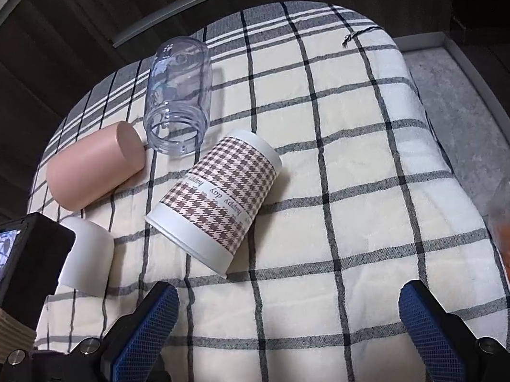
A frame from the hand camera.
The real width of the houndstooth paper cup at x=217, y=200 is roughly 5.6 centimeters.
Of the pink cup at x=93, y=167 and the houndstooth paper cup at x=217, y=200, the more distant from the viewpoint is the pink cup.
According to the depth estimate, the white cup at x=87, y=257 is 21.2 centimeters from the camera.
